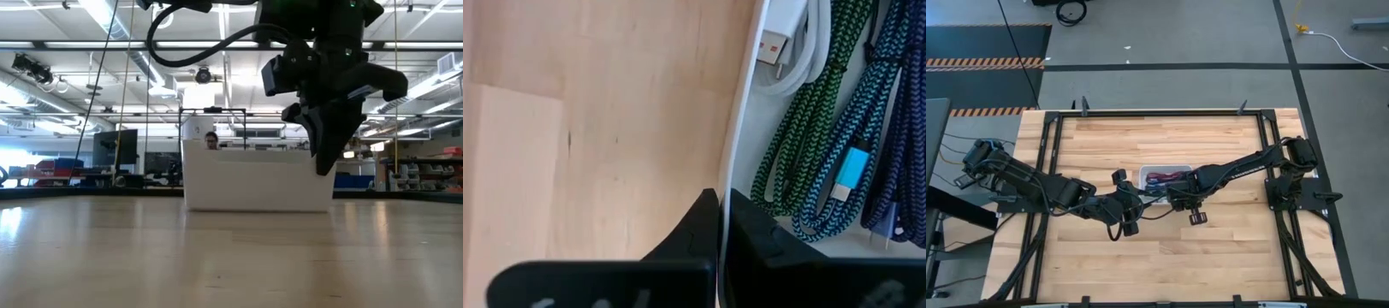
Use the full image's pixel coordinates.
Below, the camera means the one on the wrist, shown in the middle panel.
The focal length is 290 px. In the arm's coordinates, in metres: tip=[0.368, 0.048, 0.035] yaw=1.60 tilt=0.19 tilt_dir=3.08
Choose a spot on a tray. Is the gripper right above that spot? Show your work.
Tray: at (765, 122)
Going straight down, the gripper lands at: (712, 171)
Error right in the picture ≈ 0.024 m
Error up in the picture ≈ 0.026 m
Picture right, in the arm's axes = (cos(yaw), sin(yaw)) = (cos(1.60), sin(1.60)) = (-0.029, 1.000)
Picture up, in the arm's axes = (-sin(yaw), cos(yaw)) = (-1.000, -0.029)
Move = error right * picture right + error up * picture up = 0.024 * (-0.029, 1.000) + 0.026 * (-1.000, -0.029) = (-0.027, 0.023) m
Target = tip + move = (0.368, 0.048) + (-0.027, 0.023) = (0.341, 0.071) m
Distance to move = sqrt((-0.027)^2 + 0.023^2) = 0.035 m
Lined up (within 0.02 m)? 0.035 >= 0.02, so no
